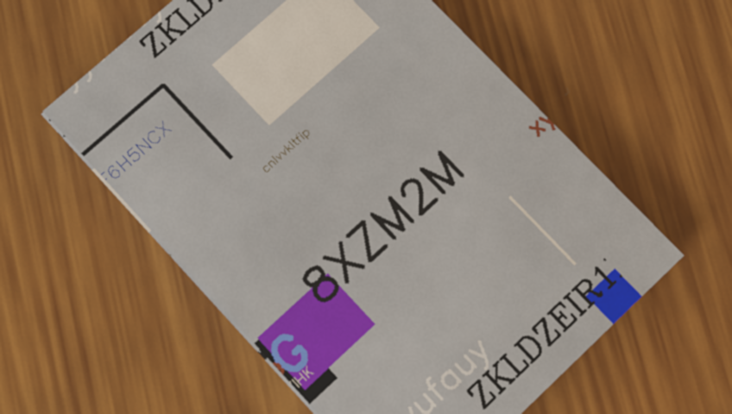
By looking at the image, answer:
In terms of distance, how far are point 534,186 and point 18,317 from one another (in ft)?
0.580

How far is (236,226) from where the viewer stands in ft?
1.252

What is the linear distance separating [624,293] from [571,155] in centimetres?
4.8

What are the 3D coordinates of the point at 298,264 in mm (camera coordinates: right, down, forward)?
(-22, 19, 380)

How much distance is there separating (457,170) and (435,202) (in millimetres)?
13

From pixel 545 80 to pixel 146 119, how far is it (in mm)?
138

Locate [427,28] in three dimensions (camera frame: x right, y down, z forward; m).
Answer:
(0.021, -0.060, 0.396)

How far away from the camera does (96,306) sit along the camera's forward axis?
391 millimetres

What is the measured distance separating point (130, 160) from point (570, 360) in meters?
0.157

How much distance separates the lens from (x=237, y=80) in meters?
0.391

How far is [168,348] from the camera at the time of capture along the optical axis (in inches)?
15.31

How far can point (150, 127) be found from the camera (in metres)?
0.388

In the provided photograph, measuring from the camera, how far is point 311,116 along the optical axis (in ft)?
1.277

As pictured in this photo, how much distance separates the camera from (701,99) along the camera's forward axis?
408mm

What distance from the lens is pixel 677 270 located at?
0.396m

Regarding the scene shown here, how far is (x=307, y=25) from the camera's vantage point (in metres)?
0.395

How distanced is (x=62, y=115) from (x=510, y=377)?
17.0 centimetres

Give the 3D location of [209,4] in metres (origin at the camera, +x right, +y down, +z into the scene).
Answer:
(-0.053, -0.068, 0.396)
